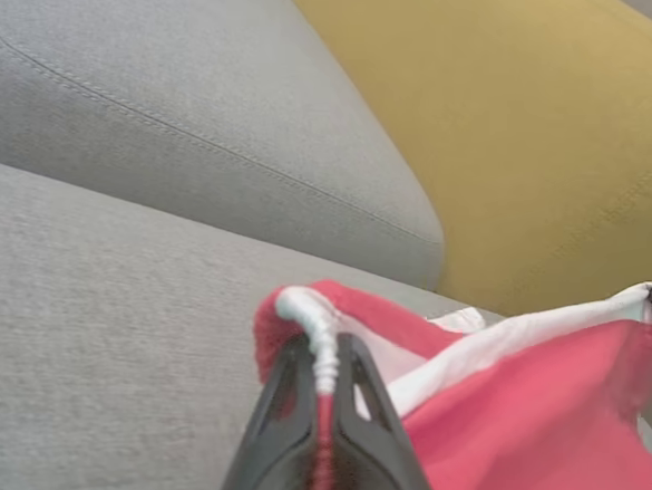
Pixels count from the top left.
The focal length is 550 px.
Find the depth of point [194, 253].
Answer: The camera is 0.262 metres from point [194, 253].
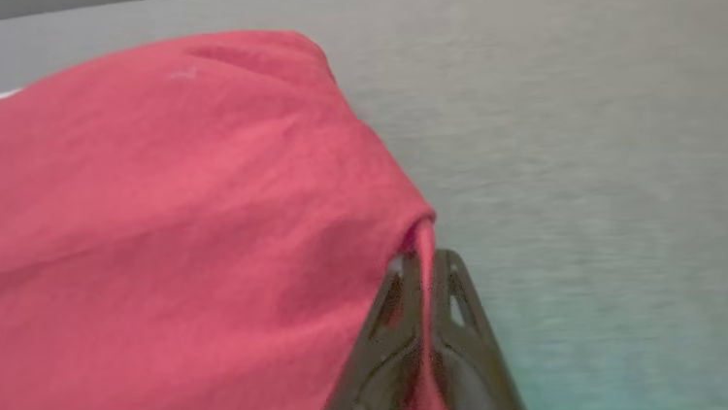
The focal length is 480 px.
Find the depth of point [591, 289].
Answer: The camera is 0.128 metres from point [591, 289].
